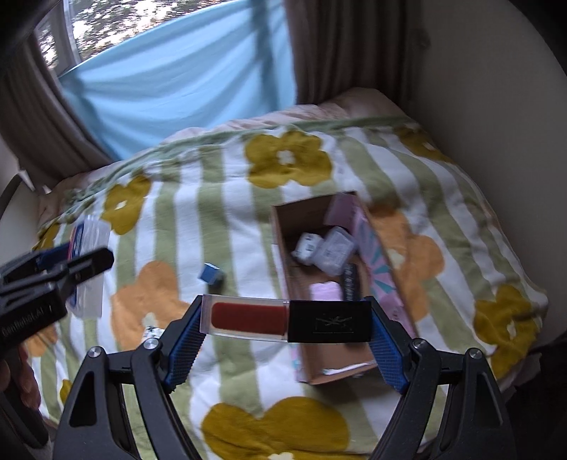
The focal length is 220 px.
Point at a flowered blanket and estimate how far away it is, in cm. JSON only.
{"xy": [212, 212], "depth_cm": 51.0}
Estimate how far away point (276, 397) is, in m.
0.282
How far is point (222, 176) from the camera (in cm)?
58.9
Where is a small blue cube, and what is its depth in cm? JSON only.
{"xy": [211, 273], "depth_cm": 41.9}
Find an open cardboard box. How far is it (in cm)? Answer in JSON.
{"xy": [318, 283], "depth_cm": 39.2}
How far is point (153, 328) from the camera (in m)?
0.372
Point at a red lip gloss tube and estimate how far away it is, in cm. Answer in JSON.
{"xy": [283, 320], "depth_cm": 9.3}
